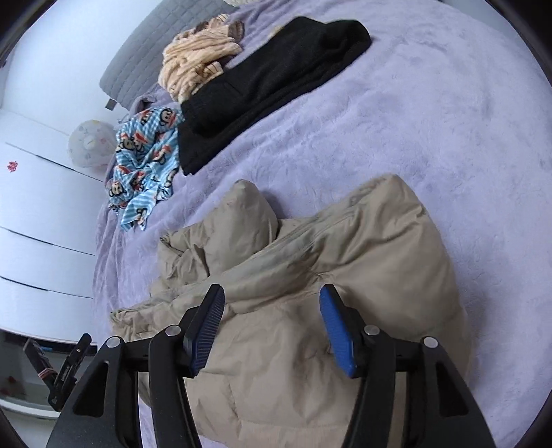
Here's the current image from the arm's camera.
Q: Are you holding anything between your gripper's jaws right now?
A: No, your jaws are open with nothing clearly held between them.
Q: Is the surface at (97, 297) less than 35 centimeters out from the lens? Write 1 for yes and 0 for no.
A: 0
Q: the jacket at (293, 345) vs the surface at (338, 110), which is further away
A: I think the surface at (338, 110).
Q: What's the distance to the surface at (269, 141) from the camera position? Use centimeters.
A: It's roughly 31.6 centimeters from the lens.
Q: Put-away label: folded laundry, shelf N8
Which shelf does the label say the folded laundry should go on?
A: Shelf N8
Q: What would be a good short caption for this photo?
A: Clothes and folded fabrics laid out on a pale lavender sheet.
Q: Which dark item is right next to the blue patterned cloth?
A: The folded black cloth.
